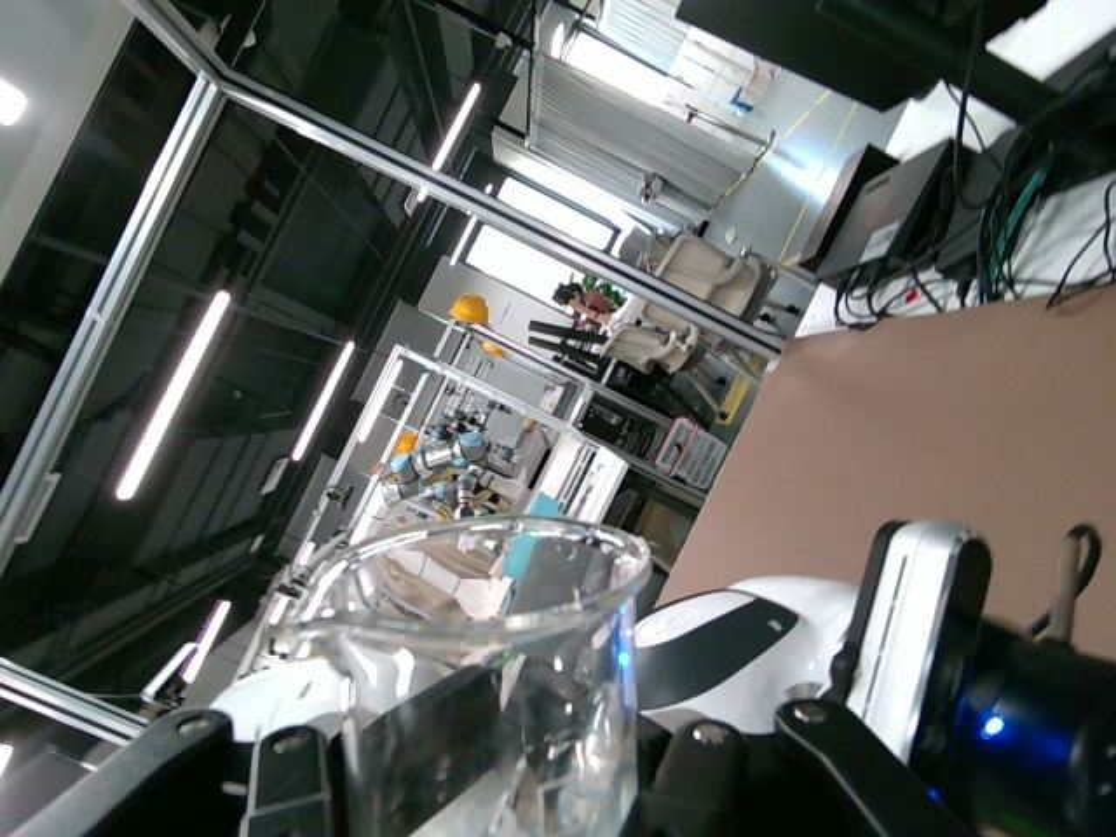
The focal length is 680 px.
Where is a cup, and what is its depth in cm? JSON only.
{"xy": [475, 635], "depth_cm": 9.3}
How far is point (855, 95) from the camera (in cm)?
86.7
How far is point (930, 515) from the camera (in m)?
0.66
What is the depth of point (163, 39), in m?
1.02
